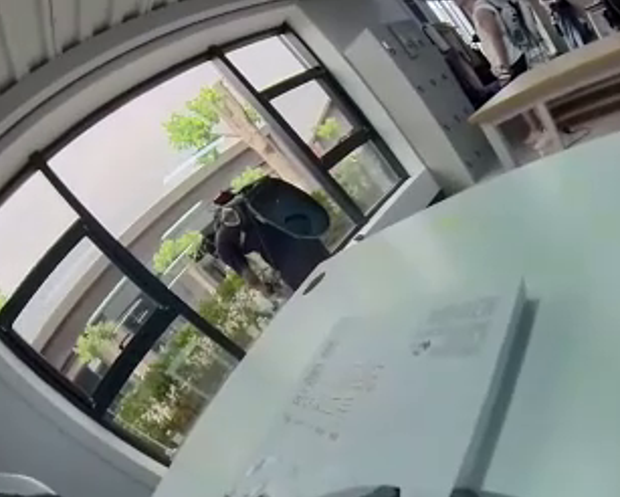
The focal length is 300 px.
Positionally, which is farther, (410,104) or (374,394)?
(410,104)

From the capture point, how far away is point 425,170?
10.773 ft

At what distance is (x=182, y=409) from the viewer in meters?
2.097

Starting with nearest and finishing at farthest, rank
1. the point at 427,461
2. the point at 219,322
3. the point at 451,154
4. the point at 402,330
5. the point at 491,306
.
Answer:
1. the point at 427,461
2. the point at 491,306
3. the point at 402,330
4. the point at 219,322
5. the point at 451,154

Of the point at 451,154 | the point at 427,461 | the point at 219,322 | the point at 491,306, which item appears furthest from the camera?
the point at 451,154

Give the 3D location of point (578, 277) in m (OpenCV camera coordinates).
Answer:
(0.132, 0.006, 0.116)

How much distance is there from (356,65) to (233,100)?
4.031 feet

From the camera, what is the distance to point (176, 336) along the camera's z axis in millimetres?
2229

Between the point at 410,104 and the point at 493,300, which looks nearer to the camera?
the point at 493,300

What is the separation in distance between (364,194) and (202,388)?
93.10 inches

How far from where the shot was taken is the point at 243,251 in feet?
6.537

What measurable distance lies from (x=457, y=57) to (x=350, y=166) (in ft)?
7.013

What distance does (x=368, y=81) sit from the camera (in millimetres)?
3150

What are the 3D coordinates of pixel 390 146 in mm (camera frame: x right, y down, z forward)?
(837, -1169, 3449)

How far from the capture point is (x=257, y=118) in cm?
301.0

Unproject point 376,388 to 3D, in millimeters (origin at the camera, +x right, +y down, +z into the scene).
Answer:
(31, 70, 142)

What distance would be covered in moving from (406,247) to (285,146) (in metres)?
2.876

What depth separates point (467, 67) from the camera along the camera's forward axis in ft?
11.812

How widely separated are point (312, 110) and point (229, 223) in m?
1.963

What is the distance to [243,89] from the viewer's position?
2901mm

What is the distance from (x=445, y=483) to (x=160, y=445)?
8.075 ft

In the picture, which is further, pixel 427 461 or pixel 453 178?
pixel 453 178

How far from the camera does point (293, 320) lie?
0.454 metres
